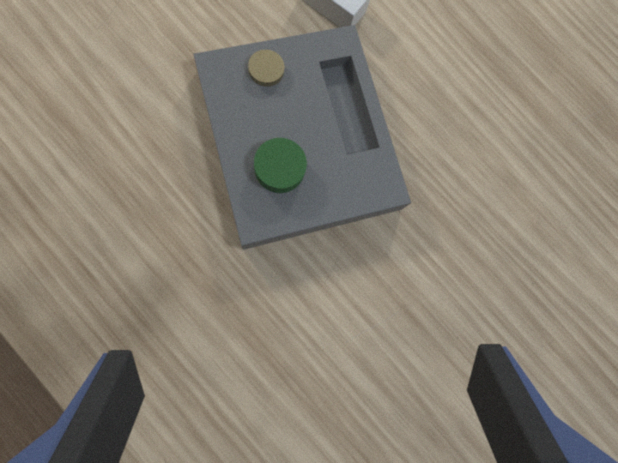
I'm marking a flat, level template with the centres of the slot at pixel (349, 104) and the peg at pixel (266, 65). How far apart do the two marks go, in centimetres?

7.6 cm

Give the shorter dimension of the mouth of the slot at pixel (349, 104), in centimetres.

3.0 cm

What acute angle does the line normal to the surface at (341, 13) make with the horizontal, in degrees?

1 degree

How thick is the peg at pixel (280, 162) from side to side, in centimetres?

4.1 cm

